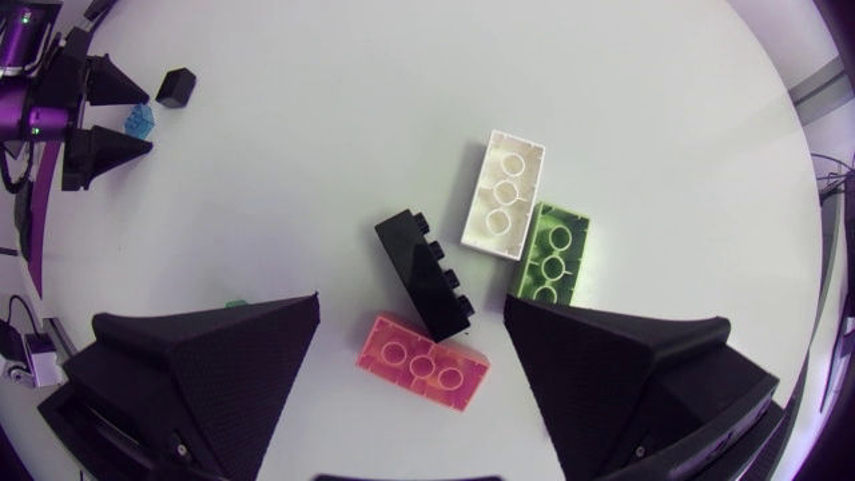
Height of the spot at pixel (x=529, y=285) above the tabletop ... 16 mm
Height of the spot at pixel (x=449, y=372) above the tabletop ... 20 mm
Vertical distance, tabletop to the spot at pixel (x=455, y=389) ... 20 mm
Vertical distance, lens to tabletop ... 171 mm
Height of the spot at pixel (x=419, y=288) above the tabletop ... 31 mm
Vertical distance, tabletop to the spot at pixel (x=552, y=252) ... 17 mm
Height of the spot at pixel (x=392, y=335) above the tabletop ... 18 mm
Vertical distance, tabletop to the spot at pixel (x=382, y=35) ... 0 mm
